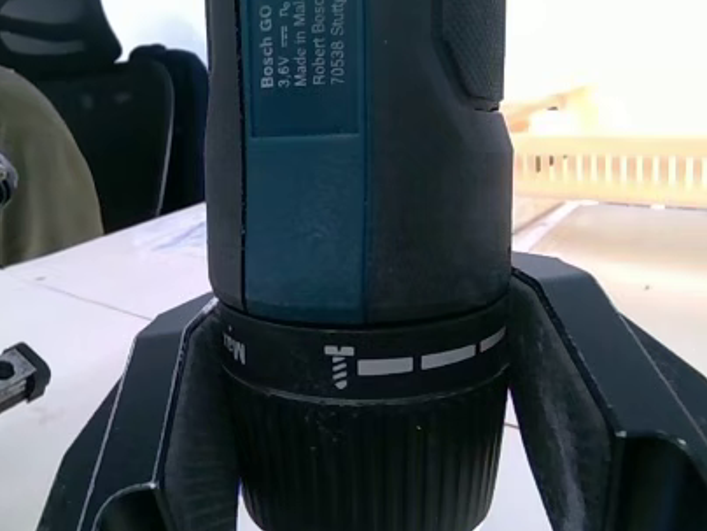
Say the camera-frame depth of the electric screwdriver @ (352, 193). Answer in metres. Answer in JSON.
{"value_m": 0.07}

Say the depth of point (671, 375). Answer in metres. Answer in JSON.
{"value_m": 0.07}

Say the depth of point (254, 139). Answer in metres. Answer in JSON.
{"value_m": 0.07}

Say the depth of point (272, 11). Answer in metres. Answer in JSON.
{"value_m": 0.07}

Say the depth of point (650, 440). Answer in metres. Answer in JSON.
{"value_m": 0.06}

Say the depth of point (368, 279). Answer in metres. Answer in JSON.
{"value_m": 0.07}

